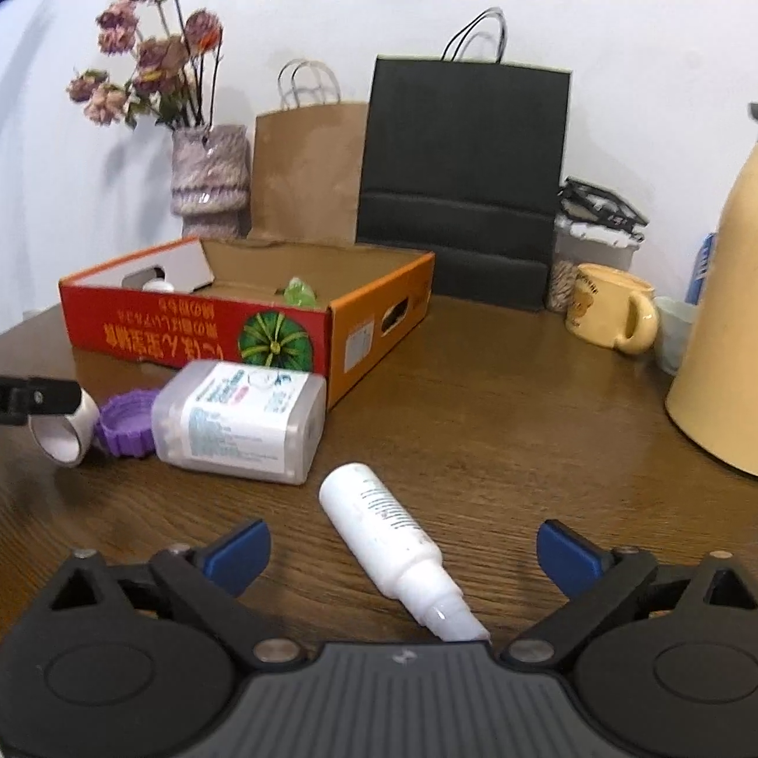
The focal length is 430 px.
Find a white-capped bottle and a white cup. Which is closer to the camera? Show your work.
White-capped bottle: at (386, 540), depth ≈ 15.9 cm
White cup: at (681, 319), depth ≈ 36.1 cm
Depths: 15.9 < 36.1
Closer: white-capped bottle
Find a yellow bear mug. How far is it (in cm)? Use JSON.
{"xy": [610, 311], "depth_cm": 42.7}
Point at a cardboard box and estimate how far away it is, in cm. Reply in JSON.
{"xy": [228, 311], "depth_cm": 26.2}
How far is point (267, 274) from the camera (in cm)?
49.6
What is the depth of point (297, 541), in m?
0.19
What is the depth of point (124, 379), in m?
0.30
